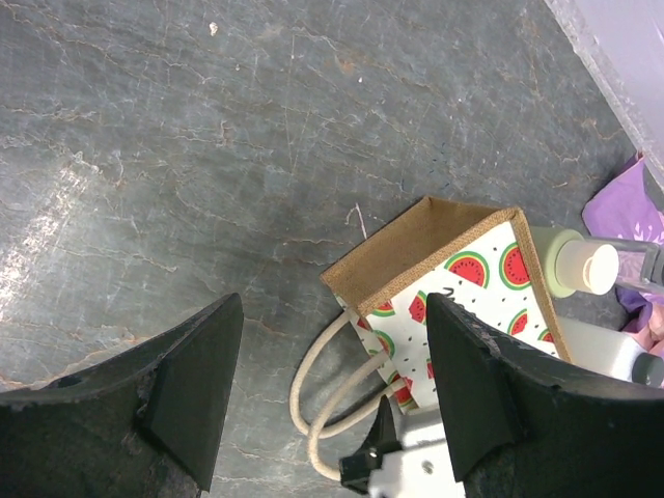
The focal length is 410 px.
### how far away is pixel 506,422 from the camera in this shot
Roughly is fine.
Roughly 3 in from the viewpoint.

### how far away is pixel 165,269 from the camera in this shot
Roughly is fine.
Approximately 13 in.

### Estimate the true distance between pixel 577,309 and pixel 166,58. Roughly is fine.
roughly 25 in

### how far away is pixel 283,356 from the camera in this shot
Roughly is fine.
Pixel 283,356 sits about 16 in away.

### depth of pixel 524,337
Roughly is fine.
Roughly 15 in.

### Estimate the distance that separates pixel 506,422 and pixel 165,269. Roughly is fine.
That's roughly 12 in.

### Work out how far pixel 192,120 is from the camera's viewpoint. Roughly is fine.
Pixel 192,120 sits about 13 in away.

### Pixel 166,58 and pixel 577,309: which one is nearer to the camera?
Pixel 166,58, by the look of it.

